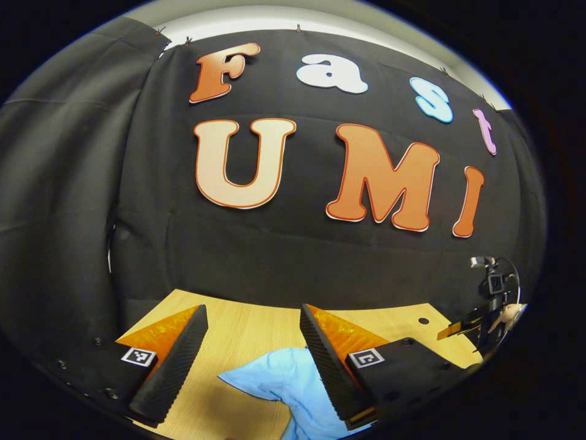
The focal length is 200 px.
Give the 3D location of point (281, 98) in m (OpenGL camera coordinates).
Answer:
(-0.015, 0.436, -0.510)

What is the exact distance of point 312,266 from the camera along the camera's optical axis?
615 millimetres

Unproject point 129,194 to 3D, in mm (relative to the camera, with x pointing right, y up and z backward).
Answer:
(-529, 104, -471)

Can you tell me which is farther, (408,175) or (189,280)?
(189,280)

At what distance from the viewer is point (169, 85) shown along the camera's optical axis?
0.467 m

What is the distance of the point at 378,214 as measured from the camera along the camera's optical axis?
560 millimetres

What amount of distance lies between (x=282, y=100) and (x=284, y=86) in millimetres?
68

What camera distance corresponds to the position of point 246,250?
1.995ft

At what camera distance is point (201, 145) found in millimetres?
554

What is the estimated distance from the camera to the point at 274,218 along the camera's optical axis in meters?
0.588

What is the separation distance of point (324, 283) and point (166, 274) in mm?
583

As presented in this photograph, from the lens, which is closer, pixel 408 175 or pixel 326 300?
pixel 408 175

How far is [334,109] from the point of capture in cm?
50.7

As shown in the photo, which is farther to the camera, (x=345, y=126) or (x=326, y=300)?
(x=326, y=300)

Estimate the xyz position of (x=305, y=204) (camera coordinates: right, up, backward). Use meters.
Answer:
(0.038, 0.052, -0.574)

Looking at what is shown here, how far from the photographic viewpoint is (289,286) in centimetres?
63.2

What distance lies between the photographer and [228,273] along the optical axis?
619 millimetres

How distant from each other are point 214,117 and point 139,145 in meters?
0.284

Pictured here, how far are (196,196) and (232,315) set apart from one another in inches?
18.46

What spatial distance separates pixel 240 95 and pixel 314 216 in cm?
51.8

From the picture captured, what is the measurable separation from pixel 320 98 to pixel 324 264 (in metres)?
0.598
